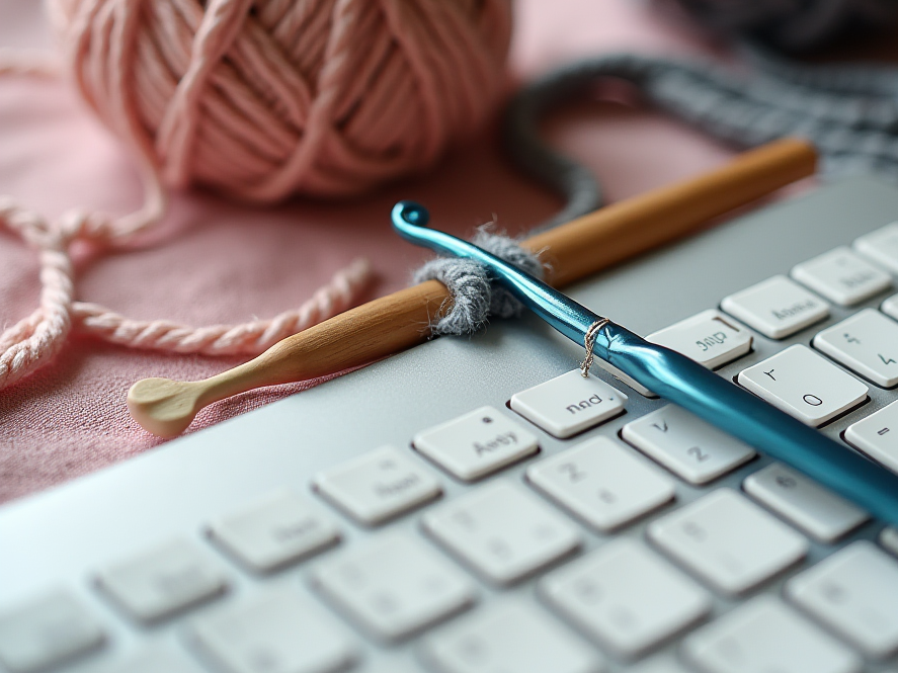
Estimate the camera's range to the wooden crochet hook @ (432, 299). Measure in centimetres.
It's about 22.6 centimetres away.

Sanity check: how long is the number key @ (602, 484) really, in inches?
around 0.7 inches

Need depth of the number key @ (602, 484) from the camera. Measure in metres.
0.199 metres or so.

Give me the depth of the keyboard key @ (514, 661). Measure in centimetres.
It's 17.9 centimetres away.

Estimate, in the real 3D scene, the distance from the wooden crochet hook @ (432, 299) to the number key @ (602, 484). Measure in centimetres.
4.1 centimetres or so.

